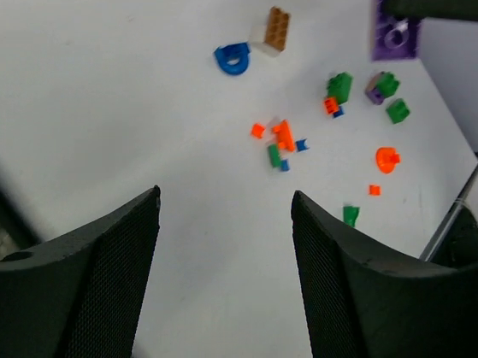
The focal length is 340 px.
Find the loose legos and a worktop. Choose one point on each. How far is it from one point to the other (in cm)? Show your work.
Loose legos: at (281, 134), depth ≈ 46.4 cm
Worktop: at (93, 76), depth ≈ 37.9 cm
Difference in the image plane ≈ 23.3 cm
Depth difference = 46.4 − 37.9 = 8.5 cm
Total distance = √(difference in the image plane² + depth difference²) = √(23.3² + 8.5²) = 24.8 cm
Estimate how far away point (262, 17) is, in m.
0.517
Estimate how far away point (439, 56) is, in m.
0.705
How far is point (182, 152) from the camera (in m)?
0.411
